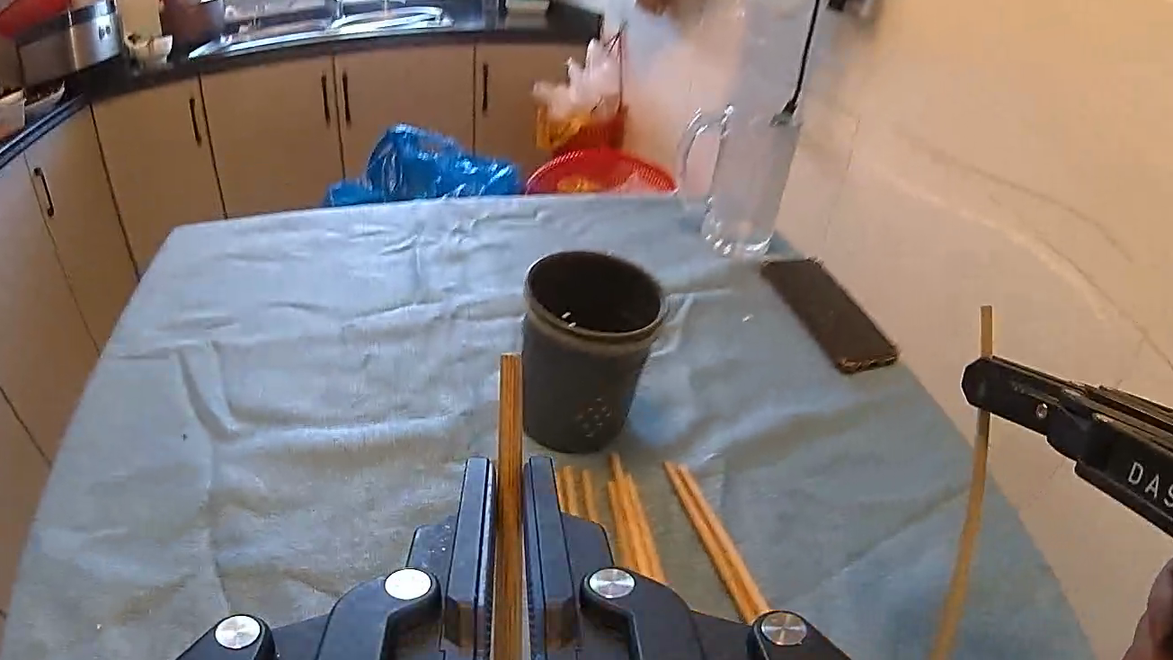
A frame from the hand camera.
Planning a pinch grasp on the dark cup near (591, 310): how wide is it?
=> 2.7 in
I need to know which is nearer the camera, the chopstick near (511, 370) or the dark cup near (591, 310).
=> The chopstick
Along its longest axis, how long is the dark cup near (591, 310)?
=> 4.8 in
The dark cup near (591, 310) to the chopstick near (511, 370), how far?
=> 8.2 in
